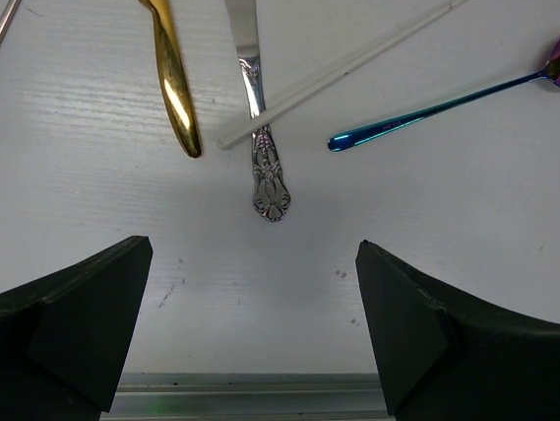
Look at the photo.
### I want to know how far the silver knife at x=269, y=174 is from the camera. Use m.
About 0.268 m

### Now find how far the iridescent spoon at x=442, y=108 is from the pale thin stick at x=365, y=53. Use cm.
About 6.8 cm

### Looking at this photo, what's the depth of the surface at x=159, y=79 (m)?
About 0.245 m

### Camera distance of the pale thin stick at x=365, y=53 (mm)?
About 263 mm

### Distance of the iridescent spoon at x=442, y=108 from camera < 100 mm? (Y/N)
N

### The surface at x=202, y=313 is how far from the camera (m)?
About 0.284 m

